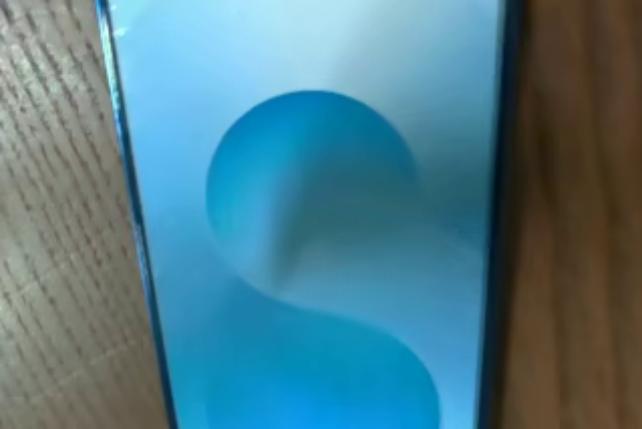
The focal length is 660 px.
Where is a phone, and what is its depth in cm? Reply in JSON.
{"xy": [308, 59], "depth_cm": 12.2}
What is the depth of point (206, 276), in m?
0.142
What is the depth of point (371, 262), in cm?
14.0
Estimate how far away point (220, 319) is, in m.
0.146
